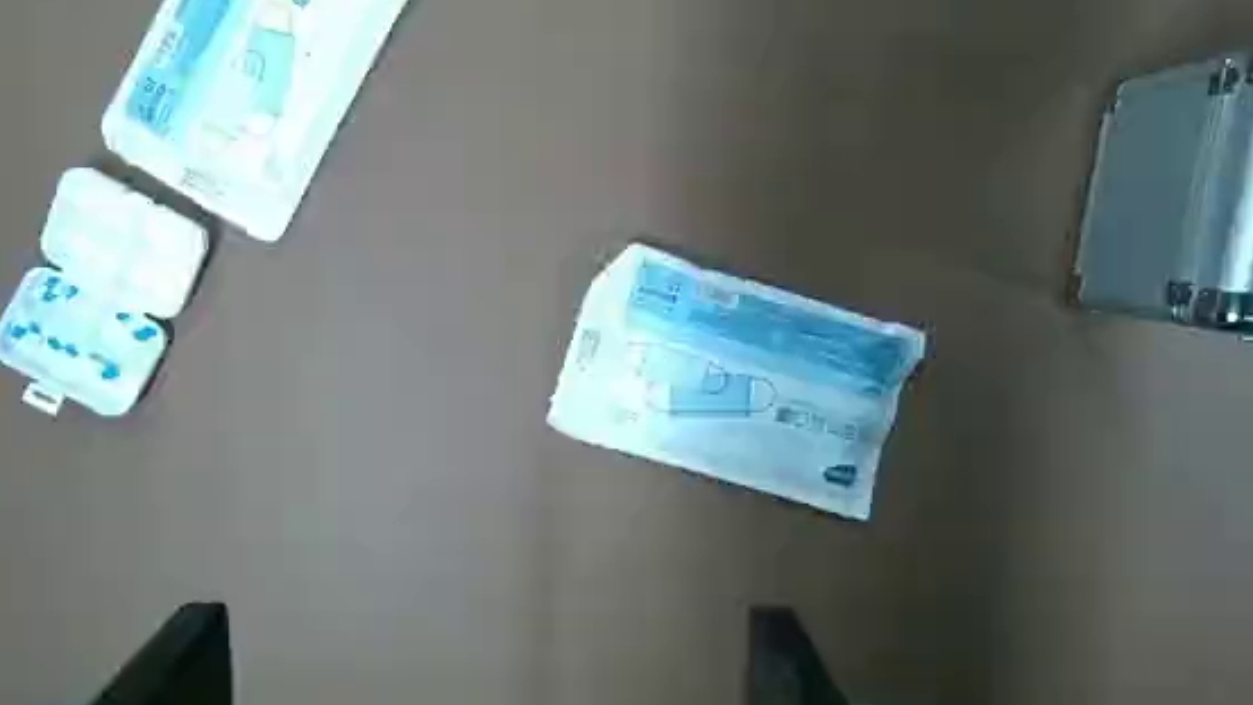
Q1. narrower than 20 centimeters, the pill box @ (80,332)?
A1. Yes.

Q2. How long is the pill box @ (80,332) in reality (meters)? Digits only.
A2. 0.172

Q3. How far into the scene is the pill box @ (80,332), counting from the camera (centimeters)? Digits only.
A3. 63.0

